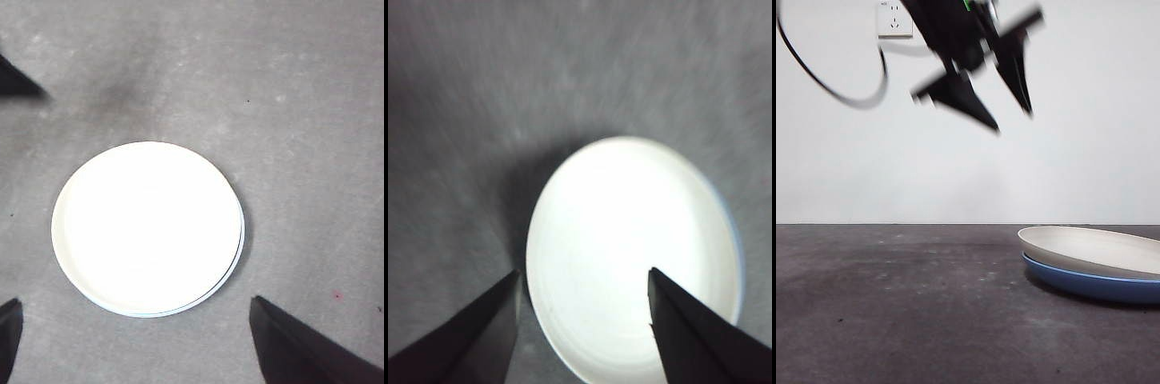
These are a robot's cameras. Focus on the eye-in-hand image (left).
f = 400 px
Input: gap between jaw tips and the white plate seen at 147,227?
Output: Approximately 13.3 inches.
